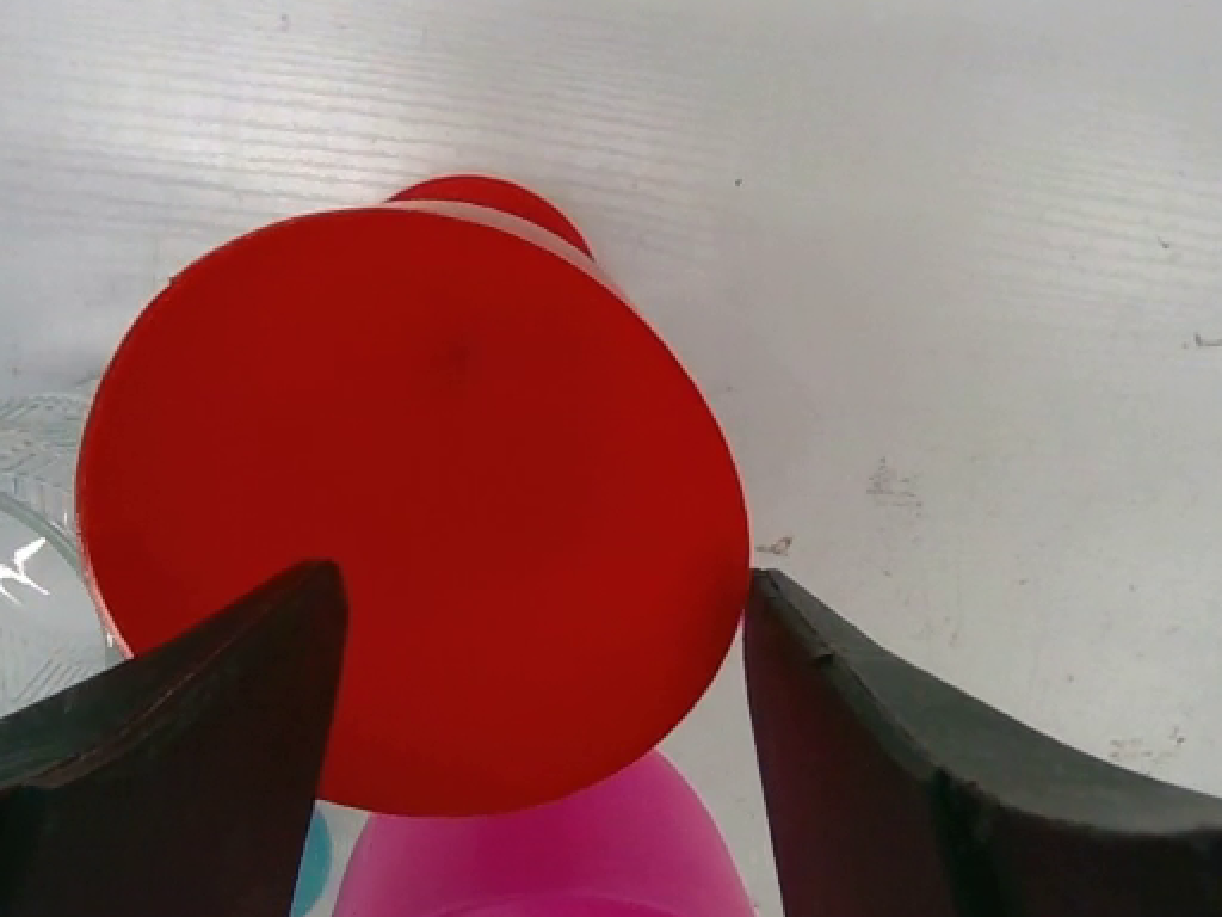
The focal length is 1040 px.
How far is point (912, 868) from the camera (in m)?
0.074
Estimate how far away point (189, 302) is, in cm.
12.8
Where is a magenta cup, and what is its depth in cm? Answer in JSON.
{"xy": [550, 915], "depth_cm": 15.0}
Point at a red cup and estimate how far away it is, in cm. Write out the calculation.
Position in the image: (402, 407)
Opposite edges: (211, 254), (608, 773)
Size in pixels = sqrt((608 - 211)^2 + (773 - 254)^2) = 653 px
Real size: about 8.8 cm
Distance = focal length * real size / size in pixels = 1040 * 8.8 / 653 = 14.0 cm
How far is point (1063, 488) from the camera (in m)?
0.316
